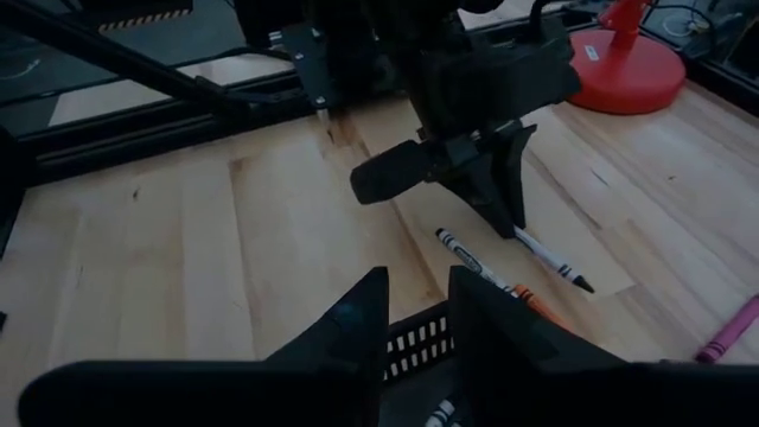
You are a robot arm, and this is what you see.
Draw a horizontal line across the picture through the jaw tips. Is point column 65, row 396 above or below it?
Below.
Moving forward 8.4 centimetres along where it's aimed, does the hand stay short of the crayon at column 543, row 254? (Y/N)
Y.
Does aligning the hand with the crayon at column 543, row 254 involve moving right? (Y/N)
Y.
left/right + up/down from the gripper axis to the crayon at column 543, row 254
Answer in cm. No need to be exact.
Right: 11 centimetres / down: 7 centimetres.
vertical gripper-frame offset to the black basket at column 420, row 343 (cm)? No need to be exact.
Down: 10 centimetres.
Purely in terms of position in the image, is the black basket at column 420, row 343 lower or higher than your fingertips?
Lower.
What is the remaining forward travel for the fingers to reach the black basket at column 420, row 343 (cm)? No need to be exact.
9 centimetres.
